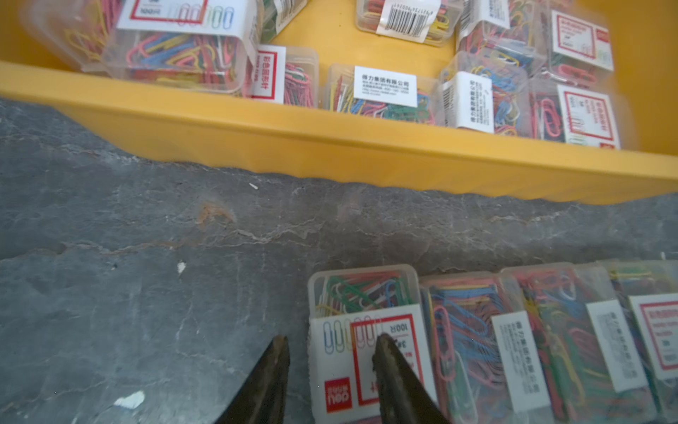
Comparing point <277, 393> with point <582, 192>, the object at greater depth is point <582, 192>.
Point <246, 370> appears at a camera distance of 112 mm.
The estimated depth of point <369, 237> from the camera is 137 mm.
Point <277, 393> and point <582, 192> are 169 mm apart.
